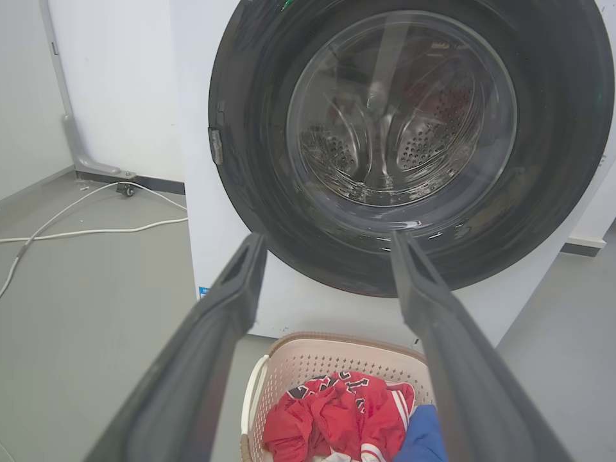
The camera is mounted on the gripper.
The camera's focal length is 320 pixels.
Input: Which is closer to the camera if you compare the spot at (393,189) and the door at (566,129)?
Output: the door at (566,129)
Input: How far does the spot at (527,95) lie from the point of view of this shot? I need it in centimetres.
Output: 34.4 cm
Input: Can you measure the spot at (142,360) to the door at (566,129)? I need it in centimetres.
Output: 81.1 cm
